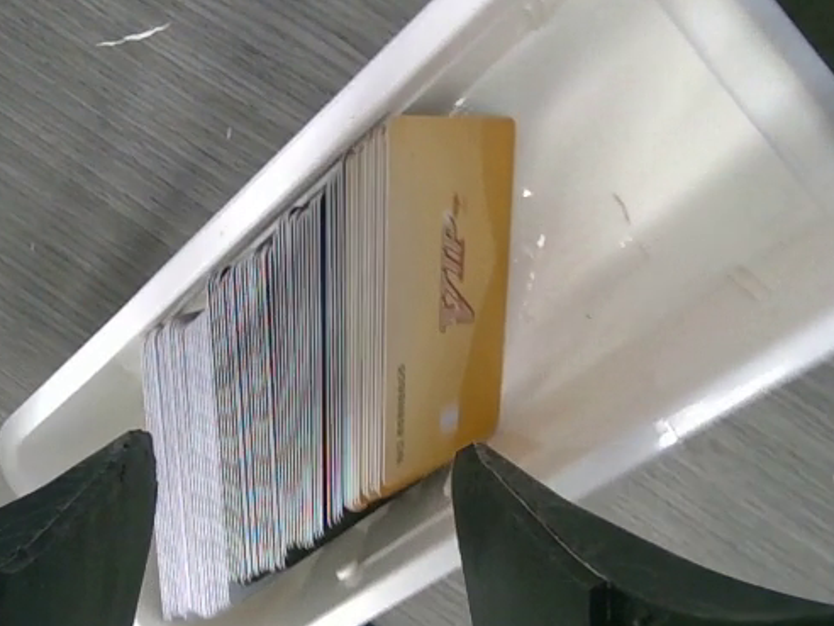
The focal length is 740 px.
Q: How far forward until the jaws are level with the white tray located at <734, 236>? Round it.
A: 6 centimetres
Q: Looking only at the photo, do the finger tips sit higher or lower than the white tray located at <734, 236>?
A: lower
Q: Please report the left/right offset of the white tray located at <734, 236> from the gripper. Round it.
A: right: 11 centimetres
